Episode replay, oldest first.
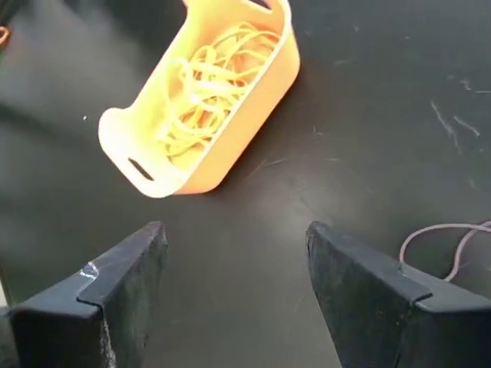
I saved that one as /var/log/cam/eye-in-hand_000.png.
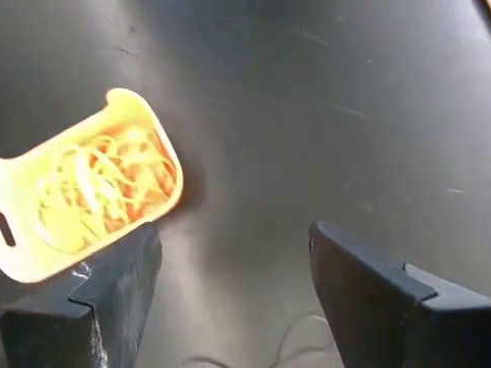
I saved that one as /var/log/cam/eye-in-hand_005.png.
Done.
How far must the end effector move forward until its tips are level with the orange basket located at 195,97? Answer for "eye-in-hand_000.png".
About 17.8 cm along the axis.

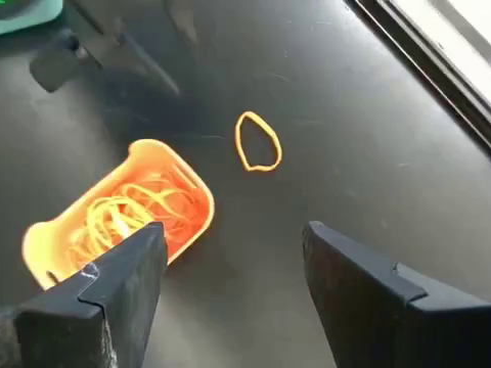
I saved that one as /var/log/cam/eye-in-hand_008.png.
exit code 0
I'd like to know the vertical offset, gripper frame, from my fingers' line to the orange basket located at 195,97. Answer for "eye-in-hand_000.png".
Move 2.6 cm up.

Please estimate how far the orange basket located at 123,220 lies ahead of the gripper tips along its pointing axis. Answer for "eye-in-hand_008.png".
Something like 19.3 cm.

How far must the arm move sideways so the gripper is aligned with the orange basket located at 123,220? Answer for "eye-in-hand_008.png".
9.4 cm to the left, roughly.

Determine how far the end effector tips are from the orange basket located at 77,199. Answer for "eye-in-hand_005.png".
Around 22.0 cm to the orange basket located at 77,199.

